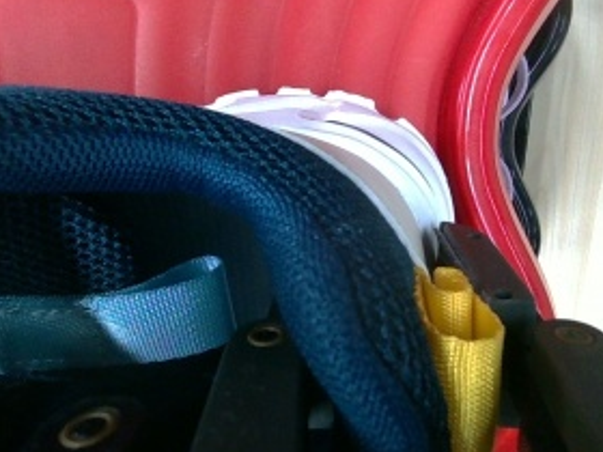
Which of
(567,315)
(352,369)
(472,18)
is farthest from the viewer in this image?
(567,315)

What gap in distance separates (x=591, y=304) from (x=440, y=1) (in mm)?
381

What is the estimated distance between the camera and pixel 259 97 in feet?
0.45

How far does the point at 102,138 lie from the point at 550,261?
439mm

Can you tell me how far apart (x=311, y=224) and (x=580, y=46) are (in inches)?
16.65

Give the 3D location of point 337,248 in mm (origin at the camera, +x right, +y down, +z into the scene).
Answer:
(5, 3, 68)

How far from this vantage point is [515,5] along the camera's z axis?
131 millimetres

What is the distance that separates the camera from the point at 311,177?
73mm

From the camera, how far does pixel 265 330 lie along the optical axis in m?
0.07

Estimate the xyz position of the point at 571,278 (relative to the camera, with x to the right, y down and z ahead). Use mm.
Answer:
(254, 50, 414)

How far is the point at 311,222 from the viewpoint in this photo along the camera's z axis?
69 millimetres

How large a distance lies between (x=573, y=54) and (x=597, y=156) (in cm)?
9.1

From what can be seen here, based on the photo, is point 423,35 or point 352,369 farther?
point 423,35

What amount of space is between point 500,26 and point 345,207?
0.10 metres

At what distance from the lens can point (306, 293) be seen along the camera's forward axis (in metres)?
0.07

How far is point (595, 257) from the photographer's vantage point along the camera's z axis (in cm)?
40.2

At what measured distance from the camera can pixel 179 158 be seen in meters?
0.07

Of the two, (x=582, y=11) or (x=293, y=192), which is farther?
(x=582, y=11)

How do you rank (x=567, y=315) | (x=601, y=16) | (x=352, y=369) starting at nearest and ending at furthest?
(x=352, y=369)
(x=601, y=16)
(x=567, y=315)

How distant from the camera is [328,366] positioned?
6.4cm

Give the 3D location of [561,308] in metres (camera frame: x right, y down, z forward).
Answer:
(0.248, 0.079, 0.422)

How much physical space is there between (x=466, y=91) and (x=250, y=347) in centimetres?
10.6

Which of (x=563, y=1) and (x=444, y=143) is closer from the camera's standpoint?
(x=444, y=143)
